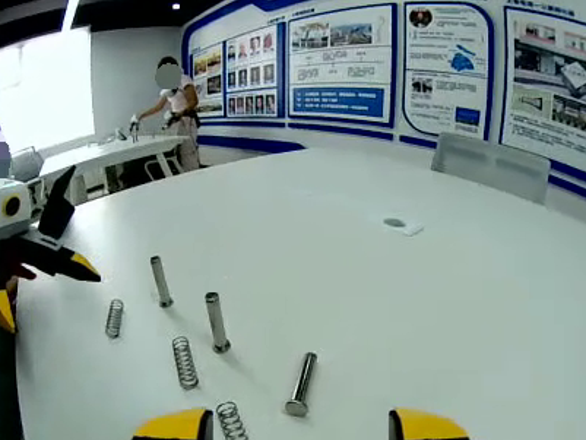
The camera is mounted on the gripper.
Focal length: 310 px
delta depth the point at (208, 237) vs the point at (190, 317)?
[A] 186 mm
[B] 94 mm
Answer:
A
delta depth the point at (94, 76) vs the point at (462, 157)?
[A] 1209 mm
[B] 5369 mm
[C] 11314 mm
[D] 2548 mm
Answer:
D
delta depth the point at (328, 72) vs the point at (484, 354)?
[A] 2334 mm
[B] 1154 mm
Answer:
A
